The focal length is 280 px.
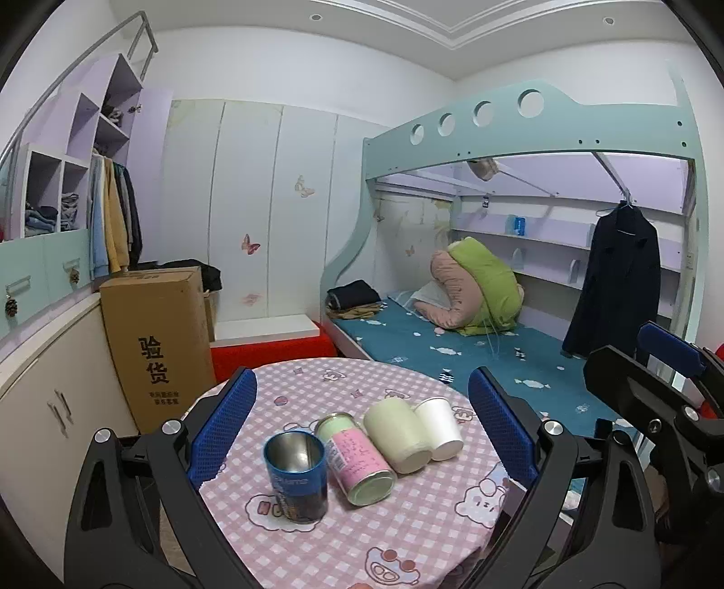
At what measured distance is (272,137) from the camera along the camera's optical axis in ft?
5.00

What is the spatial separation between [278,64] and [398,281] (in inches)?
75.36

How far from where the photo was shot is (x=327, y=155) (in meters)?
1.72

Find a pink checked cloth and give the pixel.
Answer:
(388, 538)

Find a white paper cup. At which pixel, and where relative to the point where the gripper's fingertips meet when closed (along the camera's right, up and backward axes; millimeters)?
(438, 428), offset (111, -164, -229)

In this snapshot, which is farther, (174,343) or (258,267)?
(258,267)

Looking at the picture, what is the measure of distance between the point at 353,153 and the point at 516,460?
2016 millimetres

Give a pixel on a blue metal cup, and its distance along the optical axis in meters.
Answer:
(297, 480), 0.217 meters

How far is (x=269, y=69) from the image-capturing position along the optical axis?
4.500 feet

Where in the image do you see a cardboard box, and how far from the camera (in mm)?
(158, 336), 874 mm

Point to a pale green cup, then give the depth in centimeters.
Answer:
(395, 435), 33.8 centimeters

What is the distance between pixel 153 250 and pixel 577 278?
255.3 cm

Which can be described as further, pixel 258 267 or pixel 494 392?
pixel 258 267

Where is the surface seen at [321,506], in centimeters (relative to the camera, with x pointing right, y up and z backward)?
(-4.7, -24.5, -24.6)

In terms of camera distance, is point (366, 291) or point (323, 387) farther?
point (366, 291)

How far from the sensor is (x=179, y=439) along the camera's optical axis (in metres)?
0.06

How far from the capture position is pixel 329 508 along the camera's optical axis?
26.8 cm

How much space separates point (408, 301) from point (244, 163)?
1.47 metres

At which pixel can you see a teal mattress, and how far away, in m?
[498, 363], 1.220 m

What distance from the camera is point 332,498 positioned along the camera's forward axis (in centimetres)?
28.5

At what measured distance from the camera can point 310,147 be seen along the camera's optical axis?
1.65 m

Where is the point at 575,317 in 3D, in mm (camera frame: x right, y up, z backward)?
(1142, -141, -1166)

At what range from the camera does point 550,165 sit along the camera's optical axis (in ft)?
4.66
